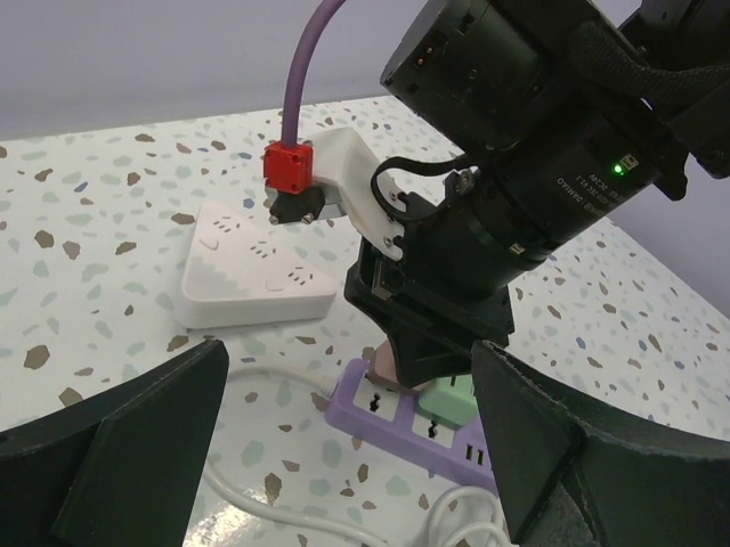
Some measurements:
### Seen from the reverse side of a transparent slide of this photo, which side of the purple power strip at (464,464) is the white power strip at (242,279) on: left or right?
right

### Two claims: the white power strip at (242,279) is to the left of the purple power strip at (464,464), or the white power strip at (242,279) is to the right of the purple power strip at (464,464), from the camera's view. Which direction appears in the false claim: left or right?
right

